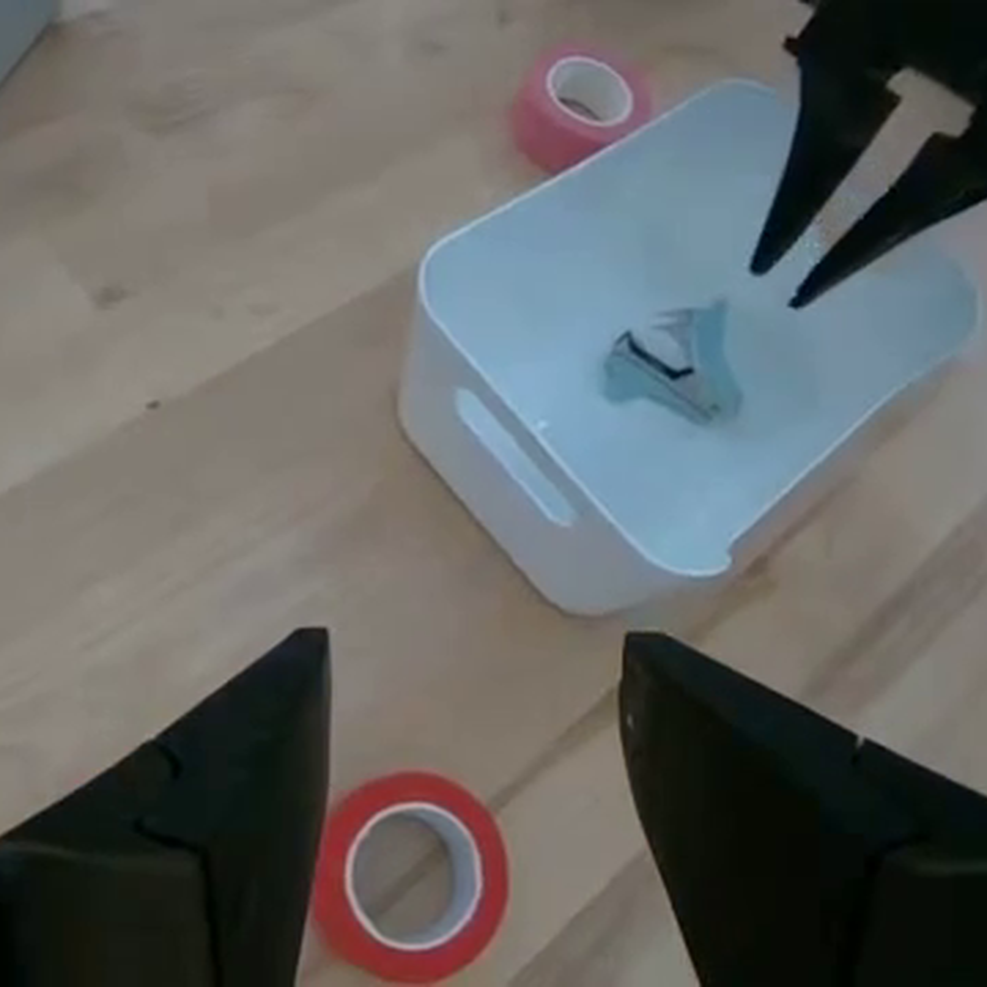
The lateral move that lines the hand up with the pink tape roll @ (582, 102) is 83 millimetres right.
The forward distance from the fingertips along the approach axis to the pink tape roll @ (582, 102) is 376 millimetres.
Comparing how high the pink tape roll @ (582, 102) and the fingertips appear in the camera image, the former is higher.
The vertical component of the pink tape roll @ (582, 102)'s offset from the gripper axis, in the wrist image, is 92 millimetres up.
